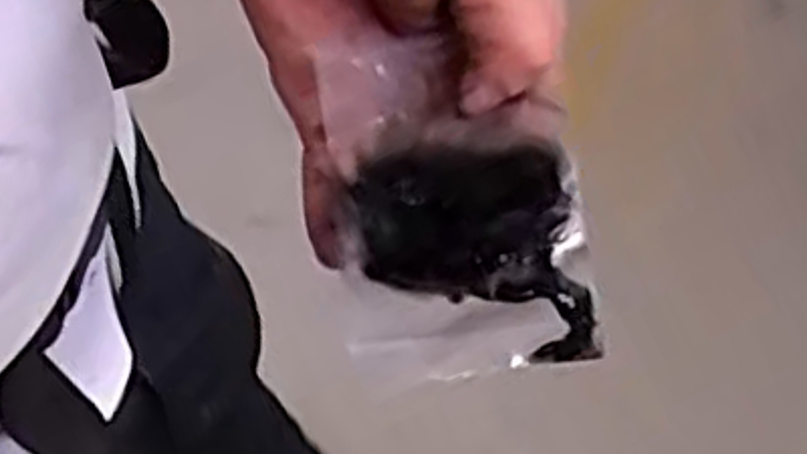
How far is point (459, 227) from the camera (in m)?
0.35
